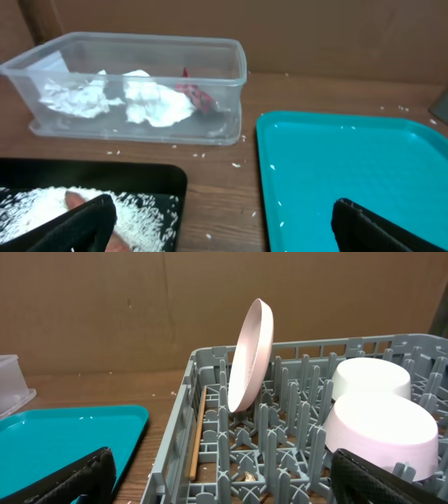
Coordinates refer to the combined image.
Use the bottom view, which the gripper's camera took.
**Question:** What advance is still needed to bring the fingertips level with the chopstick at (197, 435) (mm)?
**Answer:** 210 millimetres.

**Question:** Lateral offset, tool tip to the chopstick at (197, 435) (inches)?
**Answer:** Left: 1.5 inches.

